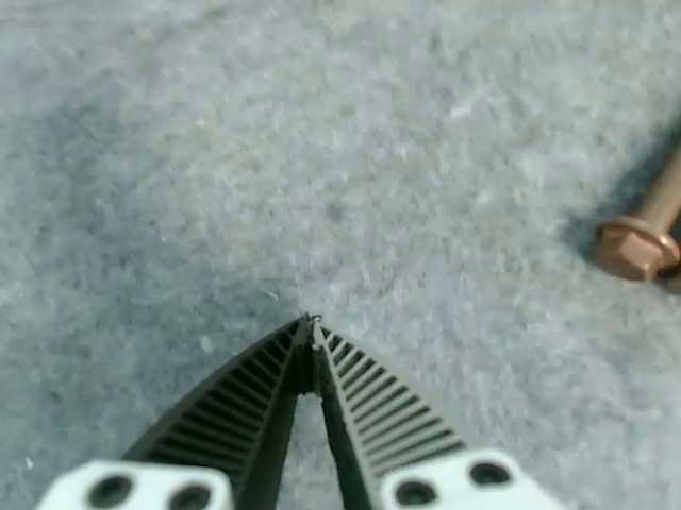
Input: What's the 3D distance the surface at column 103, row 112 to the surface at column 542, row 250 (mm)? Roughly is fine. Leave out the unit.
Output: 148
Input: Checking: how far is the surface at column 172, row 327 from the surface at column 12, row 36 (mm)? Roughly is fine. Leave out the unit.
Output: 126
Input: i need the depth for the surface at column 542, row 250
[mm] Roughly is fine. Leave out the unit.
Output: 137
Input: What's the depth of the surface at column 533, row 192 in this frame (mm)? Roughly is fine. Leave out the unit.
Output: 140
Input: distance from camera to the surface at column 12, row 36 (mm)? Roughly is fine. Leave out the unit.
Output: 175
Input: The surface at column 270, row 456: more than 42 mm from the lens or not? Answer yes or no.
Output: yes
